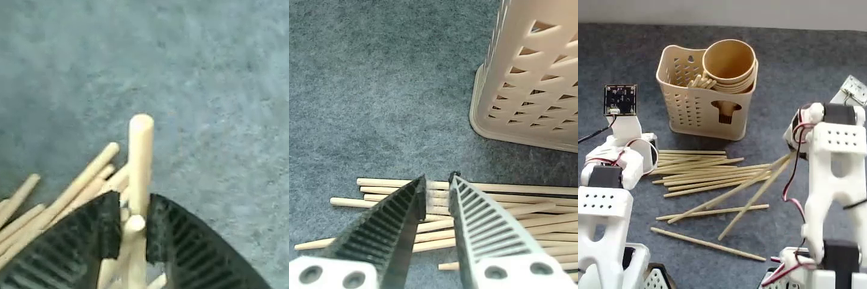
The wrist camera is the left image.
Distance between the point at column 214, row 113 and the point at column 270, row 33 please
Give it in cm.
4.5 cm.
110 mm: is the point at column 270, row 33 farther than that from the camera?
Yes.
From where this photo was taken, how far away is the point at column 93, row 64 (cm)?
20.8 cm.
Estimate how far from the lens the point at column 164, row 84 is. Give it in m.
0.205 m.
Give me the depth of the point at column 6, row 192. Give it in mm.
238 mm.
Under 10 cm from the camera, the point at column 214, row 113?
No.
